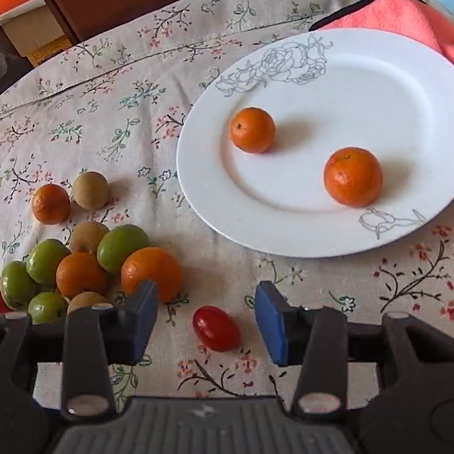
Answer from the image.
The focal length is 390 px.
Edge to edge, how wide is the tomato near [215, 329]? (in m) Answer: 0.019 m
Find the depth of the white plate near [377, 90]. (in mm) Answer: 248 mm
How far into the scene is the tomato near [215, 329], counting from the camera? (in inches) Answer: 7.2 in
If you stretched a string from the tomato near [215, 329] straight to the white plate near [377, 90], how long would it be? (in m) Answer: 0.191 m
